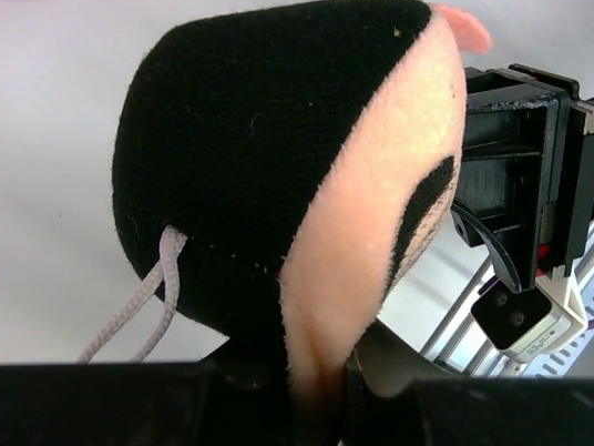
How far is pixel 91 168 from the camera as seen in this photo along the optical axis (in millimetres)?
313

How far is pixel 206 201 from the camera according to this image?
0.079 metres

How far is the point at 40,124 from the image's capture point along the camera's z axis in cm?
30.5

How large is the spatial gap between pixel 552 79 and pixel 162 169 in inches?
7.07

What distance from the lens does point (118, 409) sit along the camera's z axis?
0.108ft

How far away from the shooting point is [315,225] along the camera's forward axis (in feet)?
0.234

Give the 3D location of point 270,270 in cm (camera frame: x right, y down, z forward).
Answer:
(-0.4, 0.8, 7.5)

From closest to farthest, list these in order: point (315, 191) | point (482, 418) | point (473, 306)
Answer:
point (482, 418) < point (315, 191) < point (473, 306)

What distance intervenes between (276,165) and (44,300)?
31.8 cm

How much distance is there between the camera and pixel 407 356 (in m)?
0.076

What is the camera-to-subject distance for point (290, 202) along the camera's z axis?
72 millimetres

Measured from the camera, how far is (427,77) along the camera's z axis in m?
0.071

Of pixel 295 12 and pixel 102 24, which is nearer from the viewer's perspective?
pixel 295 12

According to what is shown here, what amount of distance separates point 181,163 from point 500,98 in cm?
14.5

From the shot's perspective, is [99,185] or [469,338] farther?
[469,338]

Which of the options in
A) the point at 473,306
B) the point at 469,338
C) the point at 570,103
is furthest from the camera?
the point at 469,338

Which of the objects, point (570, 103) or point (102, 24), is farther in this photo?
point (102, 24)

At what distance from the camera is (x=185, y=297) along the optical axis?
8.9 cm

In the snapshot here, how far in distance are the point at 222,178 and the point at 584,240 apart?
7.62 inches

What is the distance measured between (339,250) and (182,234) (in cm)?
3.1

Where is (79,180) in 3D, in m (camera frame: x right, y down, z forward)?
(-0.155, -0.030, 0.314)

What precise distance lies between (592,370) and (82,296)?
0.448m

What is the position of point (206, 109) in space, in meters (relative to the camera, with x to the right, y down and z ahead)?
(-0.016, -0.021, 0.080)
